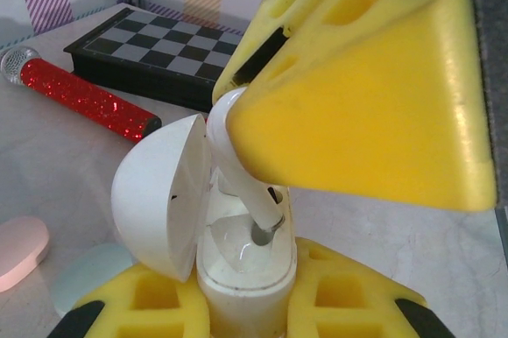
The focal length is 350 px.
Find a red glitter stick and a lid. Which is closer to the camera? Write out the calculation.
Red glitter stick: pixel (21, 66), depth: about 41.8 cm
Lid: pixel (161, 178), depth: about 6.2 cm
Comparison: 6.2 < 41.8
Answer: lid
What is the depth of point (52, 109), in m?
0.423
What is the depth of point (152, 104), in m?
0.463
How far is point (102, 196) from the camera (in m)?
0.337
